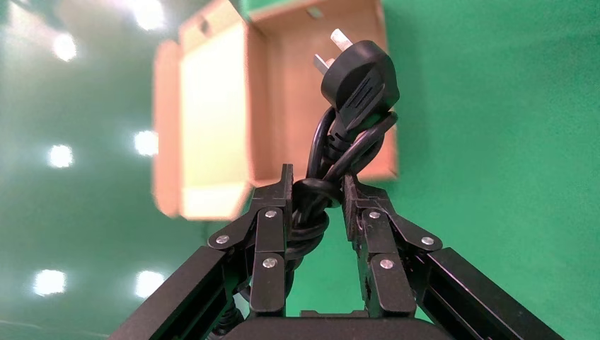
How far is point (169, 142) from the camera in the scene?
0.51m

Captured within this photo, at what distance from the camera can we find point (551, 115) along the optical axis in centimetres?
34.3

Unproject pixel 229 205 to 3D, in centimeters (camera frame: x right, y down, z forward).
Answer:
(-10.8, 4.9, 46.8)

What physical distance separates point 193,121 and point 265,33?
7.18 inches

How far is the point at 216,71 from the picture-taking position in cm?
49.4

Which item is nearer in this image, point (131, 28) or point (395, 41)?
point (395, 41)

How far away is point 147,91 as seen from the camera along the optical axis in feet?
1.88

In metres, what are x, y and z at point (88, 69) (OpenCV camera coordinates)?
(-0.442, -0.217, 0.637)

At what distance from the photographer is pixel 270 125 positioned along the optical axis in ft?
1.51

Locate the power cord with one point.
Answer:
[347, 127]

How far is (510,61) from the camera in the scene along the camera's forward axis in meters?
0.36

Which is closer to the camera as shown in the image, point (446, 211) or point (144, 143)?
point (446, 211)

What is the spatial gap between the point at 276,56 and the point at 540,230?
40.9cm

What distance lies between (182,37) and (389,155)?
0.41m

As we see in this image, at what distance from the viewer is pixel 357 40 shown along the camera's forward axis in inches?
16.55

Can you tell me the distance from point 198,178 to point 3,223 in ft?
1.79

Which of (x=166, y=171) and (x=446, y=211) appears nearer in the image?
(x=446, y=211)

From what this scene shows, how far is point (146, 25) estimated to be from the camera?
0.59 meters
